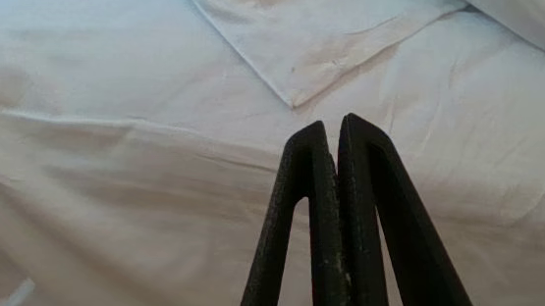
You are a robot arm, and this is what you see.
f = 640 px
Range to the point at 537,97? Measure in m.
0.434

Give me the range from the camera to the point at 44,191. Measure in m.
0.469

is the camera less than 0.25 meters away from the point at 237,264
No.

depth of the point at 86,184
Measure in m.
0.466

What's the depth of the point at 143,155 in this frame? Measure in m.
0.448

Checking: how far is the point at 517,67 from my camera right now? Measure in m.
0.450

depth of the point at 283,49
Measure in m.
0.454

